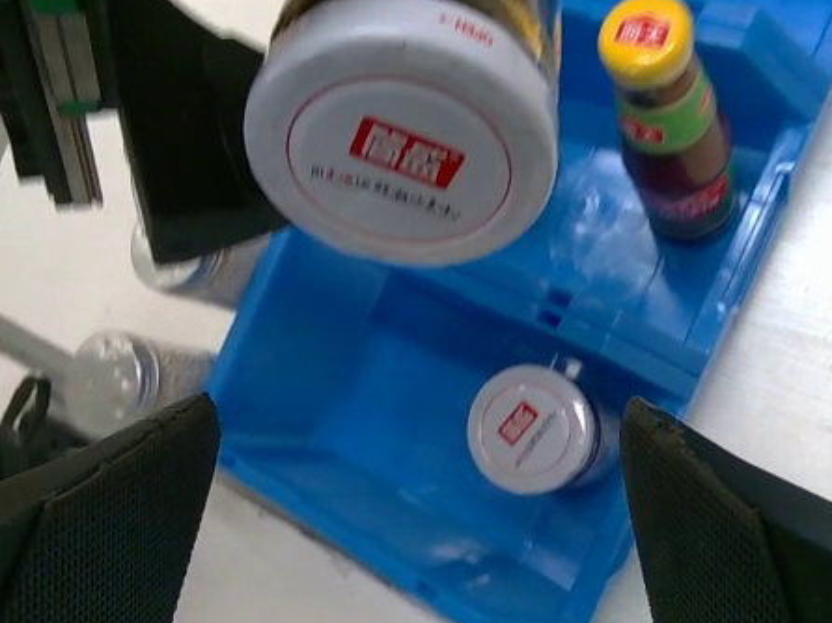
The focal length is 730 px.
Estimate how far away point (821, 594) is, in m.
0.070
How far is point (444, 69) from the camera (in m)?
0.124
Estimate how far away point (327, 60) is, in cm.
12.3
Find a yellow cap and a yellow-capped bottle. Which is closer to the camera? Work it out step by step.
Yellow cap: at (648, 32), depth ≈ 26.1 cm
Yellow-capped bottle: at (678, 146), depth ≈ 31.3 cm
Compare the depths: 26.1 < 31.3
Answer: yellow cap
